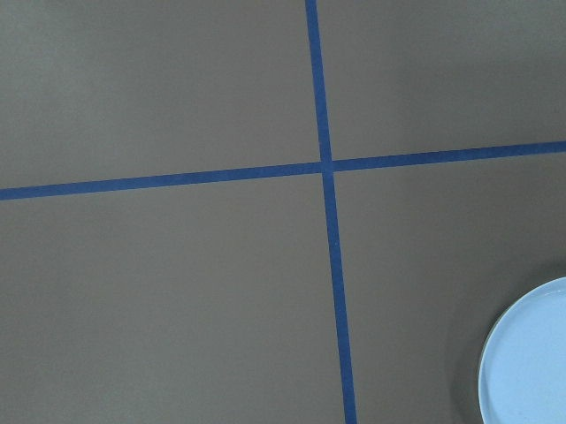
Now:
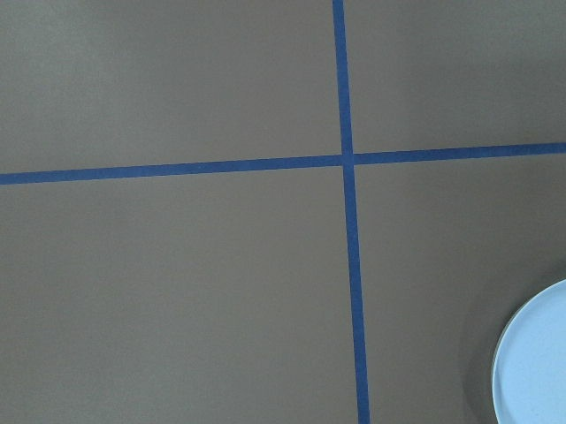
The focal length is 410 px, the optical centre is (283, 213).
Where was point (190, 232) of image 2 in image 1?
[170, 245]
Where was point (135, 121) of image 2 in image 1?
[110, 134]
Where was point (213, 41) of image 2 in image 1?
[187, 50]
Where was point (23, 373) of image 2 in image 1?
[7, 393]
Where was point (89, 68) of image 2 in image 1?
[62, 81]
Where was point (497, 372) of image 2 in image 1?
[483, 375]
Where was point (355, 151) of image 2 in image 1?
[333, 158]
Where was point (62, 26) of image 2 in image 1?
[32, 39]
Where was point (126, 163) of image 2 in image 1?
[102, 177]
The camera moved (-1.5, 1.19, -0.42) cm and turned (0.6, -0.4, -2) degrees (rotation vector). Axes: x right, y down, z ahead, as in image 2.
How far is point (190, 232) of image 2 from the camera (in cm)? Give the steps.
In image 1: (170, 245)
Lens distortion: small
Without the rotation = (170, 245) rotated by (-0.6, 0.4, 2) degrees = (172, 245)
Disparity in x = 172 - 190 = -18 px
Pixels from centre = 172 - 283 = -111 px
Depth = (focal length * move right - pixels from centre * move ahead) / disparity = (410 * (-1.5) - (-111) * (-0.42)) / (-18) = (-615 - 46.62) / (-18) = -661.62 / (-18) = 36.8 cm
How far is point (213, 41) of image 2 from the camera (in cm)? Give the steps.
In image 1: (187, 50)
Lens distortion: small
Without the rotation = (187, 50) rotated by (-0.6, 0.4, 2) degrees = (196, 52)
Disparity in x = 196 - 213 = -17 px
Pixels from centre = 196 - 283 = -87 px
Depth = (focal length * move right - pixels from centre * move ahead) / disparity = (410 * (-1.5) - (-87) * (-0.42)) / (-17) = (-615 - 36.54) / (-17) = -651.54 / (-17) = 38.3 cm
